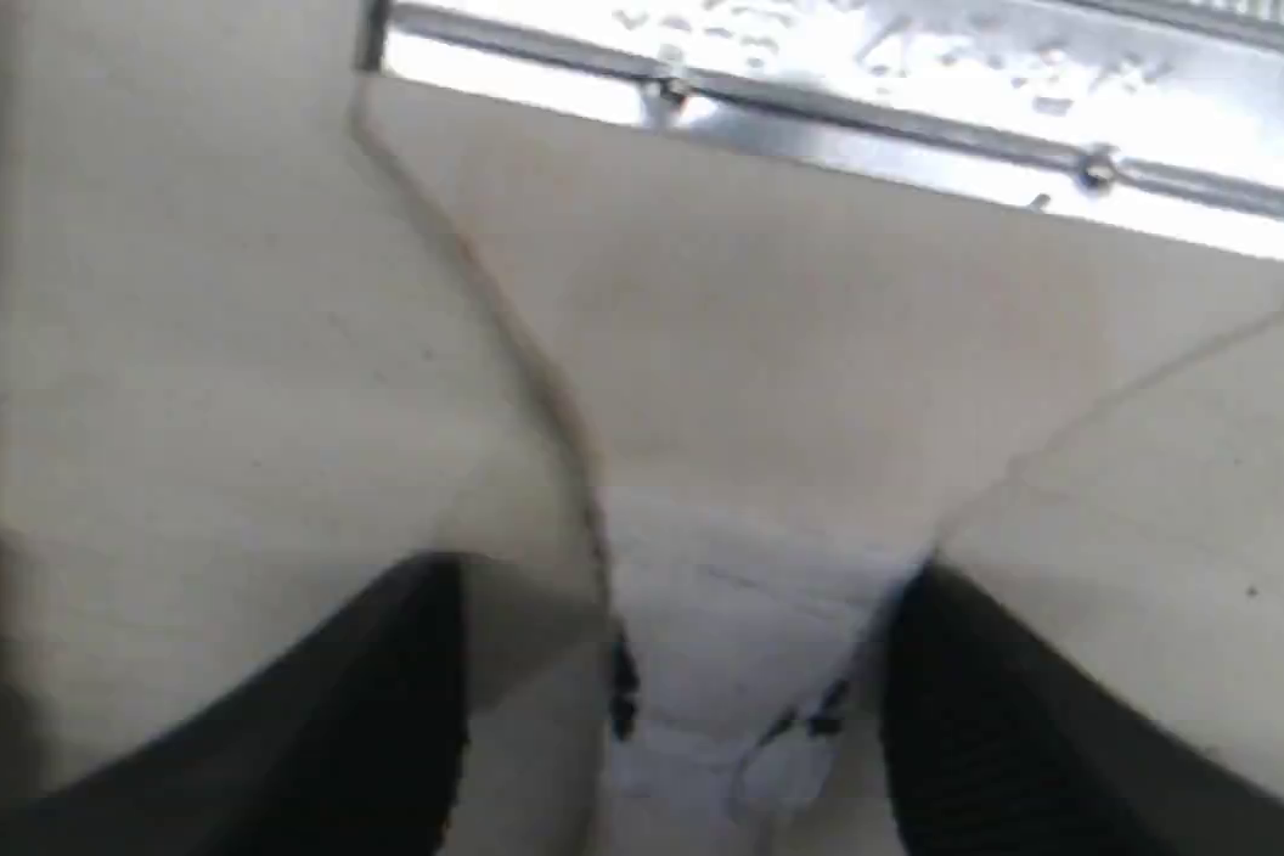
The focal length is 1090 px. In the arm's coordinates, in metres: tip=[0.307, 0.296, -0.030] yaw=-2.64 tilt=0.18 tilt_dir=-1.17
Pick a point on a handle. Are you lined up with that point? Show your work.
Handle: pixel (742, 645)
Spot straight below the gripper: (671, 649)
Offset right in the picture ≈ 0.007 m
Offset up in the picture ≈ 0.005 m
Picture right, in the arm's axes = (cos(yaw), sin(yaw)) = (cos(-2.64), sin(-2.64)) = (-0.877, -0.481)
Picture up, in the arm's axes = (-sin(yaw), cos(yaw)) = (0.481, -0.877)
Move = offset right × picture right + offset up × picture up = 0.007 × (-0.877, -0.481) + 0.005 × (0.481, -0.877) = (-0.004, -0.008) m
New position = tip + move = (0.307, 0.296) + (-0.004, -0.008) = (0.303, 0.288) m
Length of the move = √((-0.004)² + (-0.008)²) = 0.009 m
Lined up (within 0.02 m)? 0.009 < 0.02, so yes
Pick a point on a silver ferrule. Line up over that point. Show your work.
Silver ferrule: pixel (859, 111)
Spot straight below the gripper: (671, 649)
Offset right in the picture ≈ 0.016 m
Offset up in the picture ≈ 0.058 m
Picture right, in the arm's axes = (cos(yaw), sin(yaw)) = (cos(-2.64), sin(-2.64)) = (-0.877, -0.481)
Picture up, in the arm's axes = (-sin(yaw), cos(yaw)) = (0.481, -0.877)
Move = offset right × picture right + offset up × picture up = 0.016 × (-0.877, -0.481) + 0.058 × (0.481, -0.877) = (0.014, -0.059) m
New position = tip + move = (0.307, 0.296) + (0.014, -0.059) = (0.321, 0.237) m
Length of the move = √(0.014² + (-0.059)²) = 0.061 m
Lined up before moving (within 0.02 m)? 0.061 ≥ 0.02, so no
